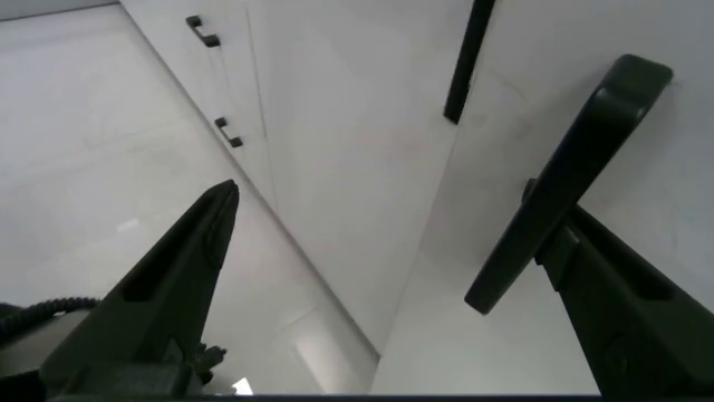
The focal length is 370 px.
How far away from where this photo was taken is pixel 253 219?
879 mm

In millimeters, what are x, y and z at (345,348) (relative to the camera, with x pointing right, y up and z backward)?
(-18, -274, -679)

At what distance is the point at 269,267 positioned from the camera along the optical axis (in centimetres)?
79.0

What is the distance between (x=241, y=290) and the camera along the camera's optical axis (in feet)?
2.494

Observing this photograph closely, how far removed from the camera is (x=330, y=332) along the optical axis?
2.295 feet

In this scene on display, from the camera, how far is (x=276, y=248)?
2.684 ft

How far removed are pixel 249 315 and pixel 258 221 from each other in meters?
0.233

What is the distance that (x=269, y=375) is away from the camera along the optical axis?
65.5cm

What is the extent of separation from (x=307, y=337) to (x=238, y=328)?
13.8 centimetres

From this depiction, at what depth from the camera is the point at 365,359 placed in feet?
2.187

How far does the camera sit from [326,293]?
760 mm

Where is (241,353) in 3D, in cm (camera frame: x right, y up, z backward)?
(-21.1, -28.4, -68.2)

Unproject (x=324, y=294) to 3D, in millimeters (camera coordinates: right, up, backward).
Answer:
(-63, -191, -754)

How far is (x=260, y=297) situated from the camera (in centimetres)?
75.0
